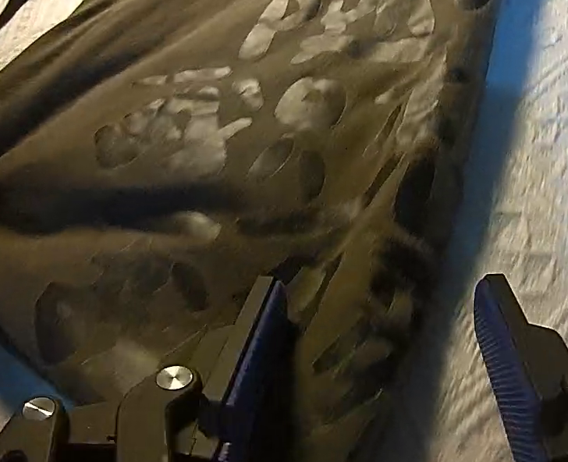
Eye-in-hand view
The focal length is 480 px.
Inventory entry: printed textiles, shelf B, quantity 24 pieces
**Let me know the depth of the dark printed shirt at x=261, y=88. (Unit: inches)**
6.6 in.

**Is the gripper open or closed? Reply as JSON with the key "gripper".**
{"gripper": "open"}

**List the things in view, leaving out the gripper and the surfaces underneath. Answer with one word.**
Cloth

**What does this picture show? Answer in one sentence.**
A dark brownish cloth with a faint printed pattern lies over a white textured surface and something blue, with the black and blue fingers of a gripper in front.

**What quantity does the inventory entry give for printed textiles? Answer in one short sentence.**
The entry gives a quantity of 24 pieces.

